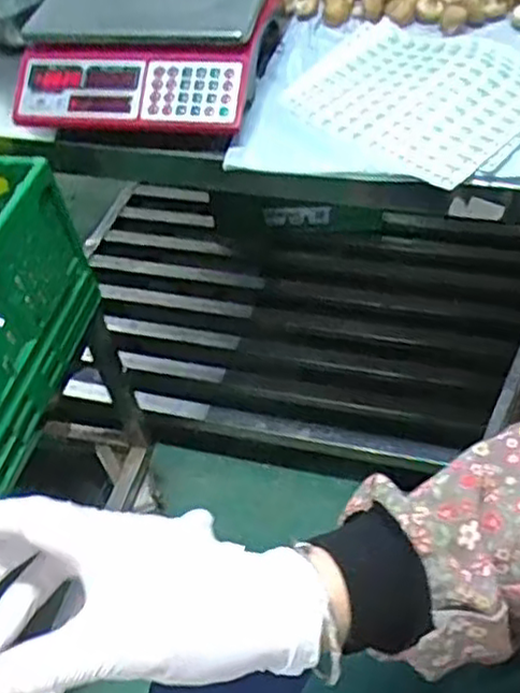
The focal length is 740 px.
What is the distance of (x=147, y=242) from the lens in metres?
1.868

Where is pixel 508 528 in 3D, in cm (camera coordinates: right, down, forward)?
(11.4, 8.3, 33.0)

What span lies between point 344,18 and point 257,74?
0.212 m

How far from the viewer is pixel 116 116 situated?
0.925 m

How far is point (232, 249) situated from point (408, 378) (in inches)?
22.85

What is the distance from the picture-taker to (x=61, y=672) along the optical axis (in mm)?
280

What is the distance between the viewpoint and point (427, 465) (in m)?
1.337

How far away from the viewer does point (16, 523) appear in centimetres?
31.6

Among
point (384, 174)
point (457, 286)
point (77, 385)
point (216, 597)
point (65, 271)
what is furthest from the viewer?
point (457, 286)

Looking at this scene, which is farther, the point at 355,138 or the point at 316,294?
the point at 316,294

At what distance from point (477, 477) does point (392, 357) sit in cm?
117.5

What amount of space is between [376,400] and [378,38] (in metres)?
0.682

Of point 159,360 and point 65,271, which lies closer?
point 65,271

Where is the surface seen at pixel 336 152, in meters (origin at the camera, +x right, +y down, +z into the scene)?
(0.093, -0.233, 0.898)

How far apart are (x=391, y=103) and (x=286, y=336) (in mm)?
712

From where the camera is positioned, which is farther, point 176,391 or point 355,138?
point 176,391

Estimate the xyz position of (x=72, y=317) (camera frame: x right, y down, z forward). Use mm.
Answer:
(-258, -39, 1041)

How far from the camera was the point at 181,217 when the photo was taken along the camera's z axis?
73.01 inches

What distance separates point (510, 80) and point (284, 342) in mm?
771

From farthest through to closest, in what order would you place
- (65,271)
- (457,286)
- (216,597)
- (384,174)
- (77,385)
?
1. (457,286)
2. (77,385)
3. (65,271)
4. (384,174)
5. (216,597)

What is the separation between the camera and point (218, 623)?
29.5 centimetres

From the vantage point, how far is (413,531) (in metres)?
0.309

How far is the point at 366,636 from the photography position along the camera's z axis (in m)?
0.336
